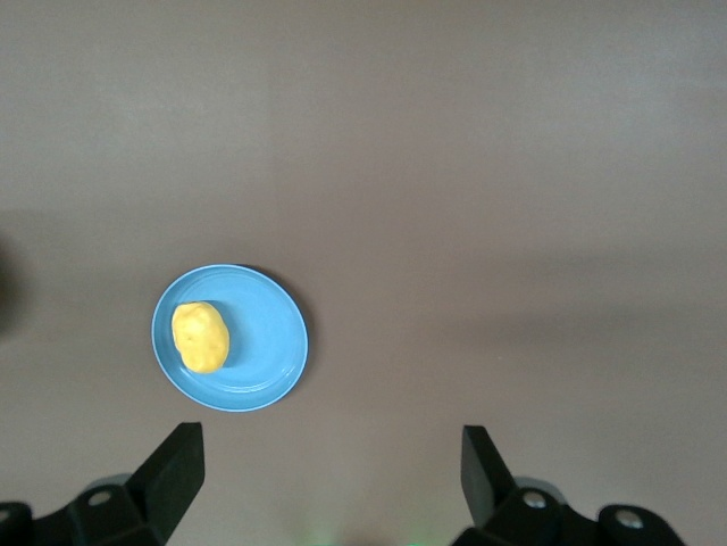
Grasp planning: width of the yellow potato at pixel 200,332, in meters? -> Maybe 0.062 m.
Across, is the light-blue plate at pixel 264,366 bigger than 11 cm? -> Yes
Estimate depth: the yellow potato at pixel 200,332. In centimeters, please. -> The depth is 52.1 cm.
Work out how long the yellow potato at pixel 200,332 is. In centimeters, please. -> I make the yellow potato at pixel 200,332 about 8.8 cm.
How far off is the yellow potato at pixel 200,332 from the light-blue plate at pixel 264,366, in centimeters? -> I'd say 9.8 cm.
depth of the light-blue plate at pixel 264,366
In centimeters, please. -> Roughly 57.6 cm from the viewpoint.
